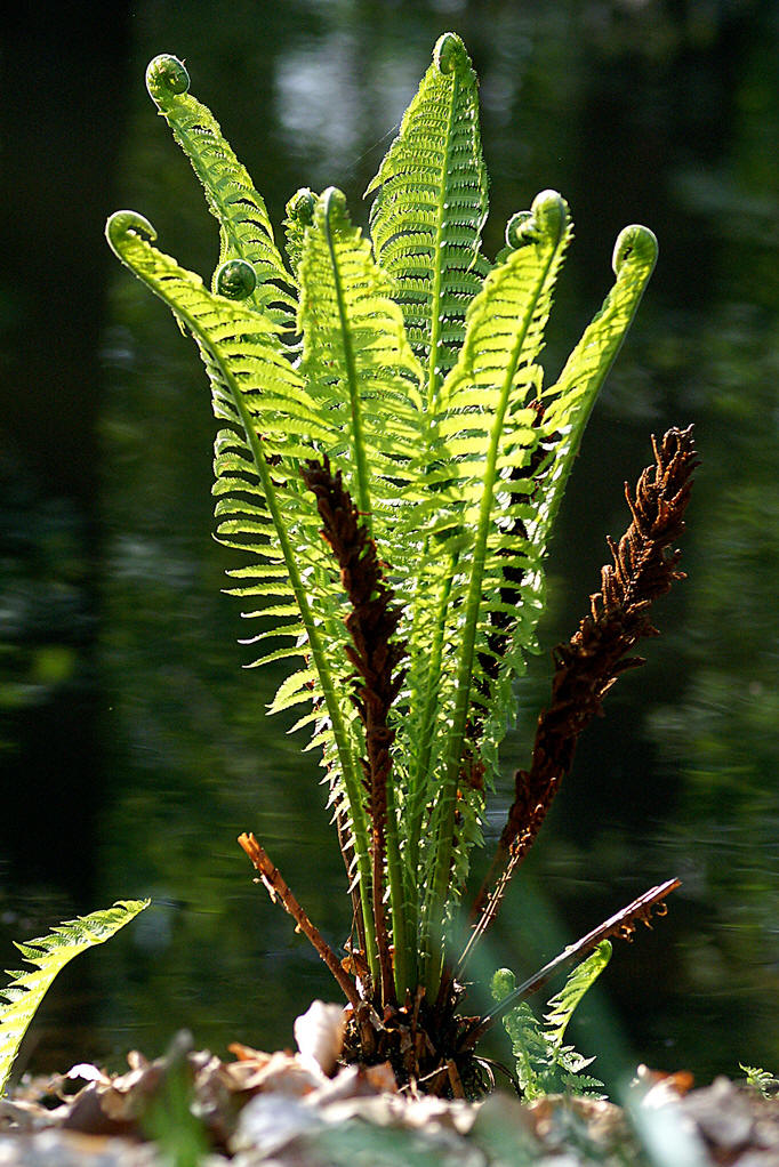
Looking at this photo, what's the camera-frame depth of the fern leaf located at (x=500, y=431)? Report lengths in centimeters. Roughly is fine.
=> It's about 108 cm away.
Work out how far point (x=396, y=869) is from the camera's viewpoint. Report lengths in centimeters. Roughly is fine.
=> Close to 114 cm.
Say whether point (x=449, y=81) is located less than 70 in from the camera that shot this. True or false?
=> True.
